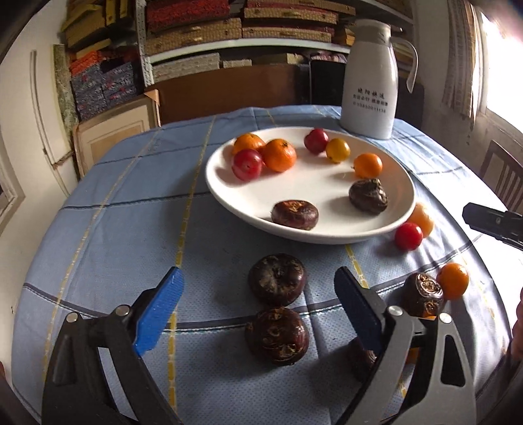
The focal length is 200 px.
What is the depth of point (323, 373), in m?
0.10
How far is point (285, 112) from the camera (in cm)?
51.8
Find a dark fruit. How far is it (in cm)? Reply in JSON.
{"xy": [277, 337], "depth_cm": 10.4}
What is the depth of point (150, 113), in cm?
88.8
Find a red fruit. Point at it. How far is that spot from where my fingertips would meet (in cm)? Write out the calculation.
Where the fingertips would meet: pixel (258, 267), depth ~ 13.1 cm
Red fruit: pixel (247, 162), depth ~ 22.5 cm
Forward = object depth - fingertip depth = 22.5 - 13.1 = 9.4 cm
Right of the fingertips ~ -1.2 cm
Down from the fingertips ~ -9.4 cm
Total distance = sqrt(forward**2 + right**2 + down**2) = sqrt(9.4**2 + (-1.2)**2 + (-9.4)**2) = 13.3 cm
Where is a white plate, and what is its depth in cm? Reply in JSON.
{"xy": [320, 182], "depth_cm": 24.5}
